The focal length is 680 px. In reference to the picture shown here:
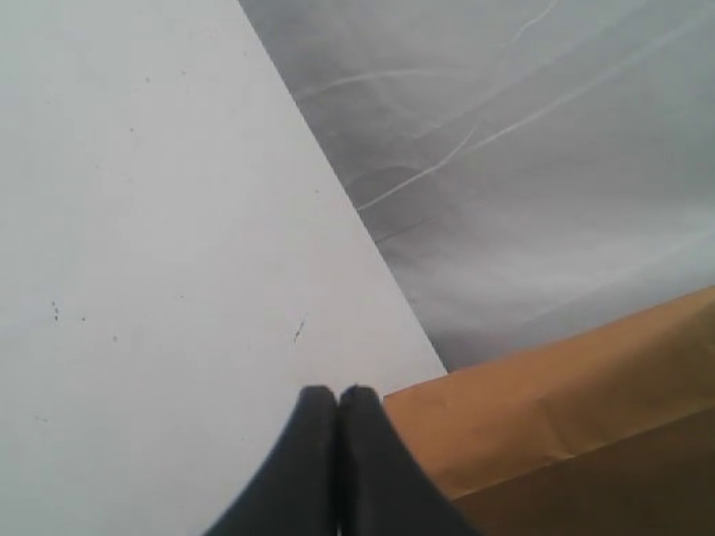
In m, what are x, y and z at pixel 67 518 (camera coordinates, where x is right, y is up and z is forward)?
(-0.115, -0.100, 0.272)

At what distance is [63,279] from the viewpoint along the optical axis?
1.044ft

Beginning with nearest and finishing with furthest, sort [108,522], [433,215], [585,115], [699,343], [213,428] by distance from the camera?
1. [108,522]
2. [213,428]
3. [699,343]
4. [585,115]
5. [433,215]

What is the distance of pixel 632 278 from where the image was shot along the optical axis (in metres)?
0.837

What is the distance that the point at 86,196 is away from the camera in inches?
14.02

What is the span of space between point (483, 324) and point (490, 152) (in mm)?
223

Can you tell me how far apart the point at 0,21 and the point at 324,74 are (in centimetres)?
48.5

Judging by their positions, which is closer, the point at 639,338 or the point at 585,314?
the point at 639,338

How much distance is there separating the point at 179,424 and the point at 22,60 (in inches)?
8.16

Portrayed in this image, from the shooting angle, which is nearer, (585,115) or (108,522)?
(108,522)

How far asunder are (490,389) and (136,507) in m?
0.285

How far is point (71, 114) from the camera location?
372 millimetres

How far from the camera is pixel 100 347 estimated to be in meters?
0.323

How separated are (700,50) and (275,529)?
0.792m

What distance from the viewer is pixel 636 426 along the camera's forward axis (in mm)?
439

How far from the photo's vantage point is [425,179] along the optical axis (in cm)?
83.4

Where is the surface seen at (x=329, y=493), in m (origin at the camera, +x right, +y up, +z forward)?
(-0.004, -0.028, 0.087)

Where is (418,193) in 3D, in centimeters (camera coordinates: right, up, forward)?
(7.5, 9.1, 84.1)

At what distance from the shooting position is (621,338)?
47.0cm

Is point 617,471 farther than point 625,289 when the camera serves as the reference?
No

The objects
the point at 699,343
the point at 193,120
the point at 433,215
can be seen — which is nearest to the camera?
the point at 699,343

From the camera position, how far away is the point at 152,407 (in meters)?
0.339

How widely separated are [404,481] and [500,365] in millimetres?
470
